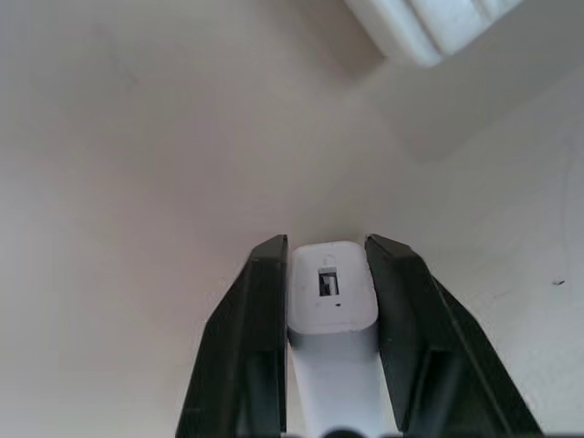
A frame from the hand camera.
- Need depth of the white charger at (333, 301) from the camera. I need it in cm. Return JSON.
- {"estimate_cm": 8.4}
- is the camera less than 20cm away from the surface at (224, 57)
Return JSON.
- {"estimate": true}
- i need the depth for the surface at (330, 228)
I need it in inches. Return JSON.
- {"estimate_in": 4.1}
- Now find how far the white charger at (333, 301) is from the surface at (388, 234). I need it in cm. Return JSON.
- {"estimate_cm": 3.2}
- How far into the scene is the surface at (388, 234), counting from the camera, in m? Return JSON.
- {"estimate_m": 0.106}
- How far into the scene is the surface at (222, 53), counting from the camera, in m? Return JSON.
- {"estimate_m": 0.083}
